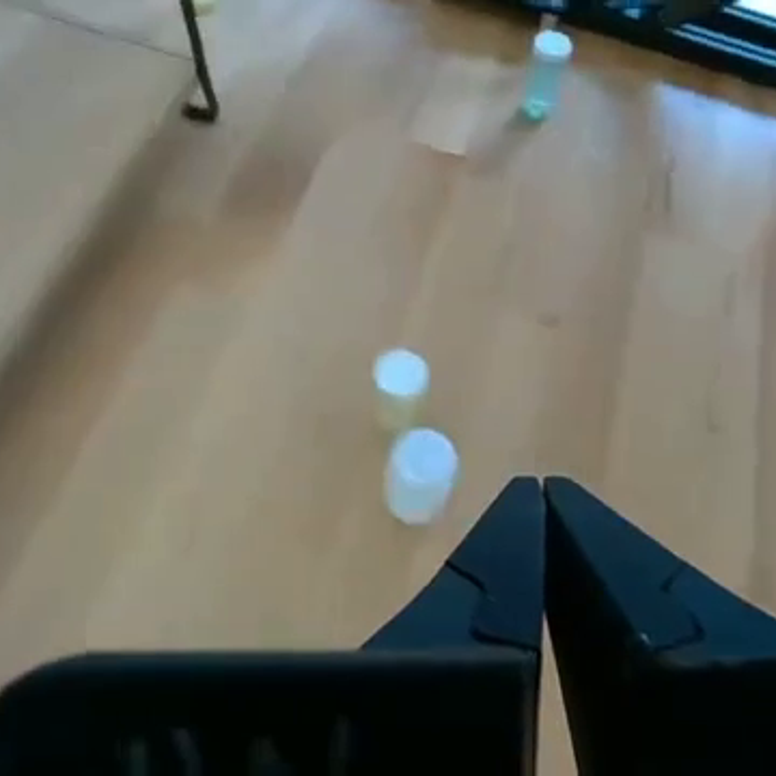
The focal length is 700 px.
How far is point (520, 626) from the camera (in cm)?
6.4
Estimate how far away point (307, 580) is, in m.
0.361
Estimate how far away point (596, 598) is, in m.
0.070
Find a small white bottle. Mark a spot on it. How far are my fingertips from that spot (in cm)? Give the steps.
Where the fingertips would meet: at (536, 516), depth ≈ 11.0 cm
Small white bottle: at (419, 473), depth ≈ 33.1 cm
Ahead = object depth - fingertip depth = 33.1 - 11.0 = 22.1 cm
Right of the fingertips ≈ -3.5 cm
Down from the fingertips ≈ 1.8 cm
Straight-line distance = √(ahead² + right² + down²) = √(22.1² + (-3.5)² + 1.8²) = 22.4 cm
